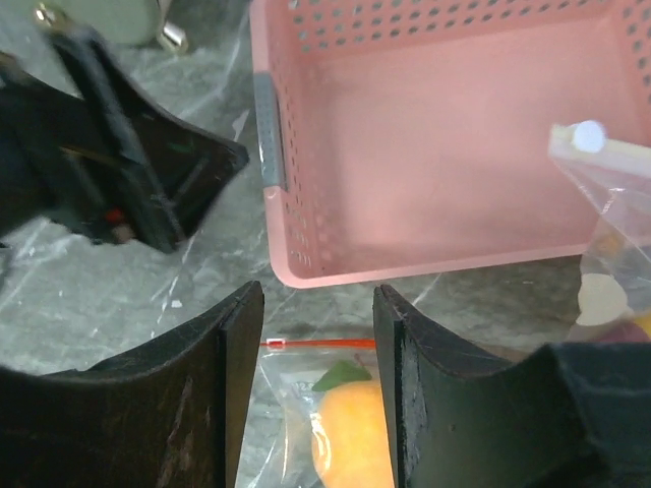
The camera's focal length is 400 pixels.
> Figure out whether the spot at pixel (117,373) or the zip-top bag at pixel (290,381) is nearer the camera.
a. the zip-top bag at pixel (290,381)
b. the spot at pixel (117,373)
b
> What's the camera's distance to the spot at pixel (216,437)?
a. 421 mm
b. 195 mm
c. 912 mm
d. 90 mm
d
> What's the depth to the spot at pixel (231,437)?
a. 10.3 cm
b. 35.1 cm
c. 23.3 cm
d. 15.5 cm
a
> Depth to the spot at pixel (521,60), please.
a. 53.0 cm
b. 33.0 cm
b
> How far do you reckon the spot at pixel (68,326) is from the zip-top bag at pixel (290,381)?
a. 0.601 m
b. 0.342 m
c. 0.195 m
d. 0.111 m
c
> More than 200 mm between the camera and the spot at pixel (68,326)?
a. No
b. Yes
b
